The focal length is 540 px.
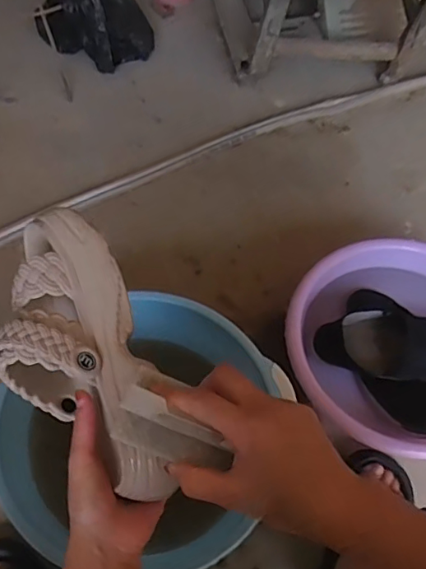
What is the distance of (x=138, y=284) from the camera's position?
94.9cm

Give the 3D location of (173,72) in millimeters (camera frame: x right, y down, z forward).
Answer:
(-89, -453, 1215)

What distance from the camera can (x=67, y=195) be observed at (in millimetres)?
1086

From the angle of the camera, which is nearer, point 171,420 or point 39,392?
point 171,420

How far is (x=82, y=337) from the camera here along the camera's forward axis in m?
0.432

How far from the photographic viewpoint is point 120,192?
1.046 meters

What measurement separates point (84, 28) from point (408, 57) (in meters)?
0.660

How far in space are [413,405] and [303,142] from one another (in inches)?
23.06

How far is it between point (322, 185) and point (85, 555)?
2.894ft

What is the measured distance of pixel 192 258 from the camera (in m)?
0.991

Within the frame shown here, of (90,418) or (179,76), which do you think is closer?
(90,418)

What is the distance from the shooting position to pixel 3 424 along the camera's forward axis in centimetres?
65.3

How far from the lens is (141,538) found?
0.408 meters

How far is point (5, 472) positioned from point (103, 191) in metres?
0.602

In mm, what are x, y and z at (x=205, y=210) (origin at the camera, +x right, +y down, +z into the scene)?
(-17, -138, 1043)

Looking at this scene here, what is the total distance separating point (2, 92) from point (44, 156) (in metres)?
0.199

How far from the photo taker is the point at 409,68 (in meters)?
1.208

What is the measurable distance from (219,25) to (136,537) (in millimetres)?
1200

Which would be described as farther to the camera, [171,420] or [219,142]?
[219,142]

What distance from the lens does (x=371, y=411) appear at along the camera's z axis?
82.6 centimetres

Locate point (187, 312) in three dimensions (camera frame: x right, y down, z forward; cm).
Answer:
(-3.6, 4.0, 74.6)

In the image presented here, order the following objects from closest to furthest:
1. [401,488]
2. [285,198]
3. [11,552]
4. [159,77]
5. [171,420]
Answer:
1. [171,420]
2. [11,552]
3. [401,488]
4. [285,198]
5. [159,77]

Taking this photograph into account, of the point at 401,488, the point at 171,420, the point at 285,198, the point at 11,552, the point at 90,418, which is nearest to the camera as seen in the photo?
the point at 171,420
